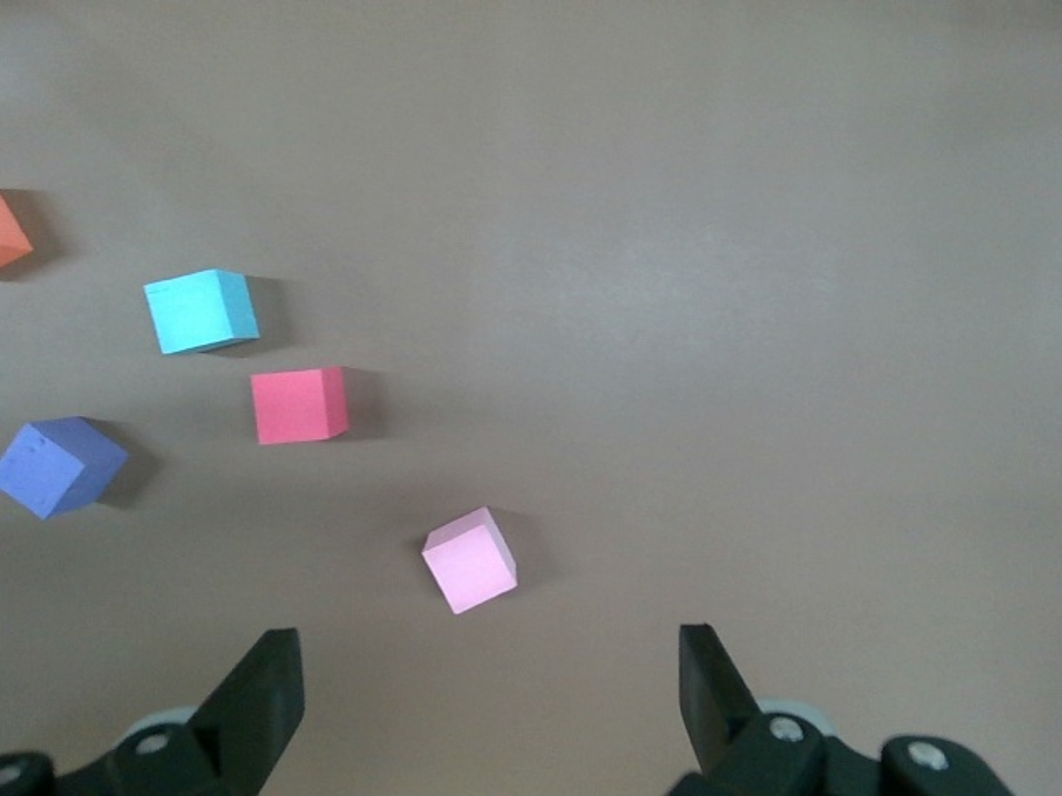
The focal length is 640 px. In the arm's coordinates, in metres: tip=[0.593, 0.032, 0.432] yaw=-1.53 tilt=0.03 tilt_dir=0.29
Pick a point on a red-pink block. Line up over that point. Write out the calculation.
Red-pink block: at (301, 405)
Where the gripper would land: (522, 425)
Offset right in the picture: about -0.183 m
Offset up in the picture: about 0.025 m
Picture right, in the arm's axes = (cos(yaw), sin(yaw)) = (cos(-1.53), sin(-1.53)) = (0.041, -0.999)
Picture up, in the arm's axes = (-sin(yaw), cos(yaw)) = (0.999, 0.041)
Move = offset right * picture right + offset up * picture up = -0.183 * (0.041, -0.999) + 0.025 * (0.999, 0.041) = (0.017, 0.184) m
New position = tip + move = (0.593, 0.032) + (0.017, 0.184) = (0.610, 0.216) m
Distance to move = sqrt(0.017^2 + 0.184^2) = 0.185 m
Already lined up (within 0.02 m)? 0.185 >= 0.02, so no
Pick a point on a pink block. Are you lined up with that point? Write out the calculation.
Pink block: at (467, 554)
Where the gripper would land: (522, 425)
Offset right in the picture: about -0.047 m
Offset up in the picture: about -0.103 m
Picture right, in the arm's axes = (cos(yaw), sin(yaw)) = (cos(-1.53), sin(-1.53)) = (0.041, -0.999)
Picture up, in the arm's axes = (-sin(yaw), cos(yaw)) = (0.999, 0.041)
Move = offset right * picture right + offset up * picture up = -0.047 * (0.041, -0.999) + (-0.103) * (0.999, 0.041) = (-0.105, 0.043) m
New position = tip + move = (0.593, 0.032) + (-0.105, 0.043) = (0.488, 0.075) m
Distance to move = sqrt((-0.105)^2 + 0.043^2) = 0.113 m
Lined up (within 0.02 m)? 0.113 >= 0.02, so no
